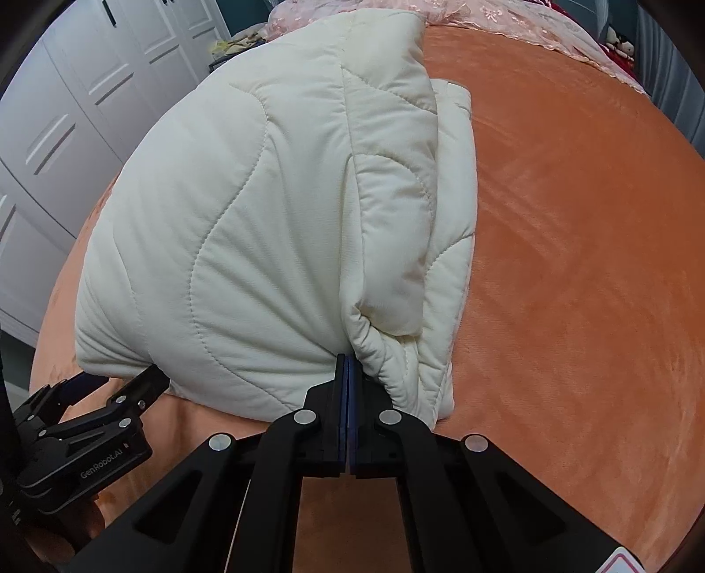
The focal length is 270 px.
lens-to-spot at x=575, y=310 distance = 14.2 centimeters
the spot at x=380, y=158 z distance from camera = 9.4 centimeters
farther target (the spot at x=407, y=318, the spot at x=578, y=277) = The spot at x=578, y=277
